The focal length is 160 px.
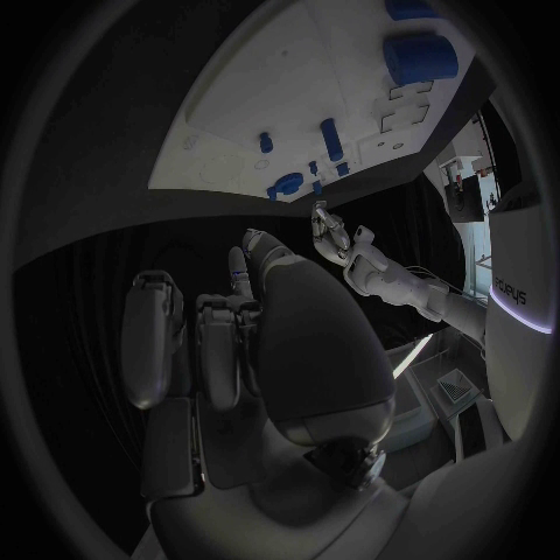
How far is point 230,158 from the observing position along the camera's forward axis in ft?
0.571

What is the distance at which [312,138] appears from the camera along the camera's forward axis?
0.517ft

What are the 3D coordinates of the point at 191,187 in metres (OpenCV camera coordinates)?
(-0.126, -0.112, 0.201)

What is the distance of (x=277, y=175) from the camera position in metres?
0.267

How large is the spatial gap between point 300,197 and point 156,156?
40.9 cm

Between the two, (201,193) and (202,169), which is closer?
(202,169)

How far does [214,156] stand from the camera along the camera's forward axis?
0.524 ft

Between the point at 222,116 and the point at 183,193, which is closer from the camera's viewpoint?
the point at 222,116

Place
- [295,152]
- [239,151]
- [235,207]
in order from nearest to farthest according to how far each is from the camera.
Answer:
[239,151], [295,152], [235,207]

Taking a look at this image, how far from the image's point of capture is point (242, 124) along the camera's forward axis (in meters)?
0.112

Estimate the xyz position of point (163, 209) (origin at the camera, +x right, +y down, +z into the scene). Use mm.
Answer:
(-196, -99, 224)

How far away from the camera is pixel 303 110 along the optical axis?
0.113 meters

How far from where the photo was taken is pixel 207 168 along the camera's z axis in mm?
175

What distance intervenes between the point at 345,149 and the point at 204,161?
0.730ft

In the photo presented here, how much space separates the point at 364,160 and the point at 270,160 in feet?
0.691

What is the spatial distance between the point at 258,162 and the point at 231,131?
9.8 centimetres

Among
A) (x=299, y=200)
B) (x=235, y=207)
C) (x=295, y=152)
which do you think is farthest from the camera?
(x=299, y=200)

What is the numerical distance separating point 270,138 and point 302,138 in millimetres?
46

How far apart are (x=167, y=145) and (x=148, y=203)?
0.119 metres

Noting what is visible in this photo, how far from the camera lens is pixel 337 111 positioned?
119mm

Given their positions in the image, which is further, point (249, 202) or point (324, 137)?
point (249, 202)

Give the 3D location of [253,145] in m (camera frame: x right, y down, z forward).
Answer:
(-0.024, -0.117, 0.146)

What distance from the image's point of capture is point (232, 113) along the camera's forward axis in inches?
3.82
